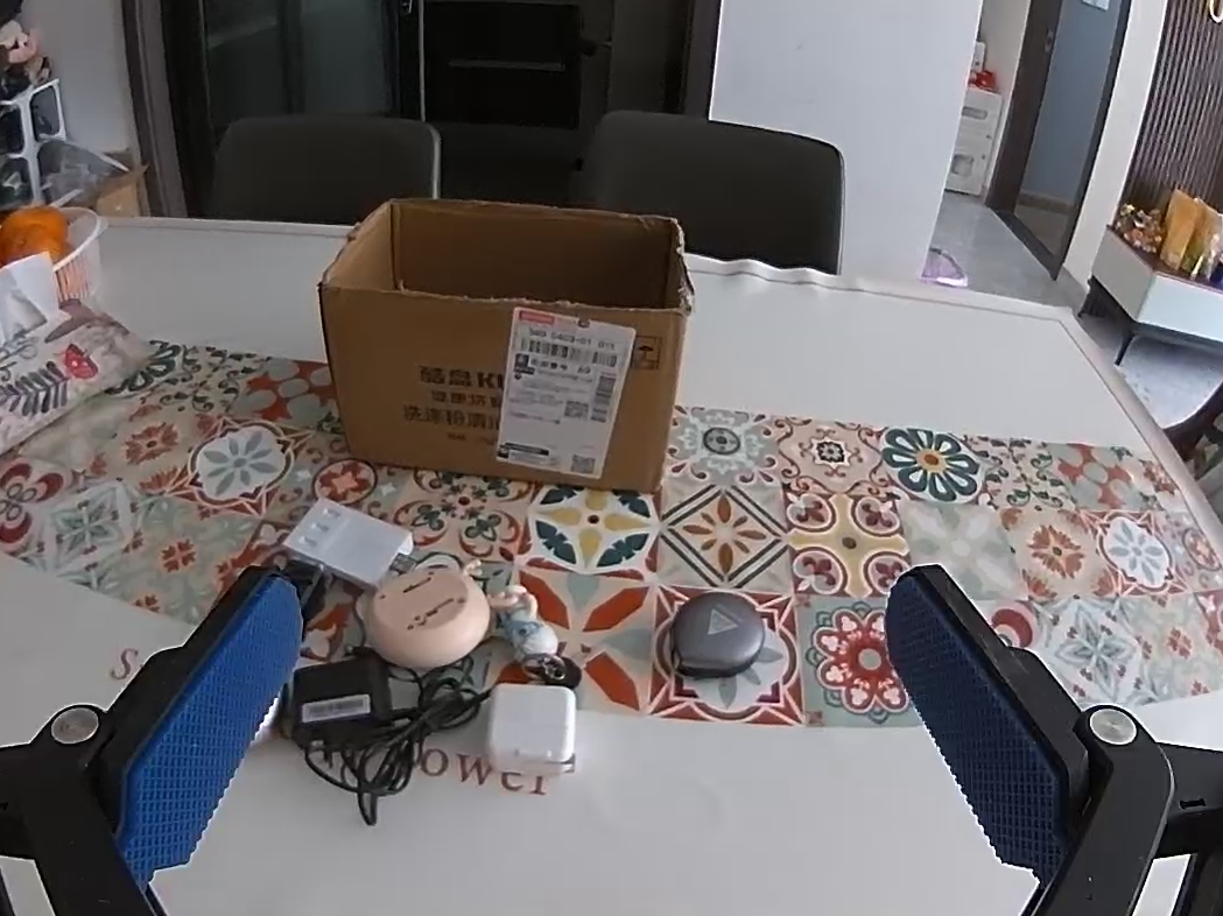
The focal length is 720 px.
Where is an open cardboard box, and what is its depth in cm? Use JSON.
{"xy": [513, 342], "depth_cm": 44.0}
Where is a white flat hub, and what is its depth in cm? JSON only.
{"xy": [350, 542], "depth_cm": 43.8}
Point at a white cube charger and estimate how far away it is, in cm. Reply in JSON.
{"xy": [533, 726], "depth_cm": 33.2}
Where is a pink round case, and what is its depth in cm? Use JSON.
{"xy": [428, 615], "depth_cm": 37.4}
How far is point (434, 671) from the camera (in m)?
0.38
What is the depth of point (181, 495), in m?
0.48
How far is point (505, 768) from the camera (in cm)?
32.7
